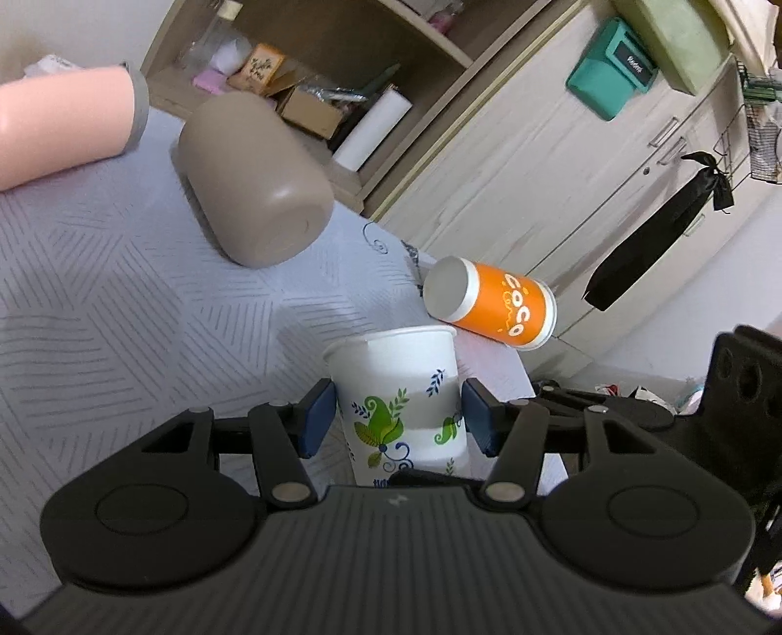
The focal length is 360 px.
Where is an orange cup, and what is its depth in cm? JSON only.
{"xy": [494, 303], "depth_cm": 31.5}
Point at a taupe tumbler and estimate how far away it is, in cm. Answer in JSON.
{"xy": [254, 180], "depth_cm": 16.7}
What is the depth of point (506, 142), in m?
0.554
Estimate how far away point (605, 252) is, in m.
0.793
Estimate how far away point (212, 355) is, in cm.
15.4
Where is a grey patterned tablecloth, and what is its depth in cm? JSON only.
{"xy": [122, 292], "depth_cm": 13.4}
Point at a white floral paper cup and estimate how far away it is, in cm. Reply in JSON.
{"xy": [399, 396], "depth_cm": 12.8}
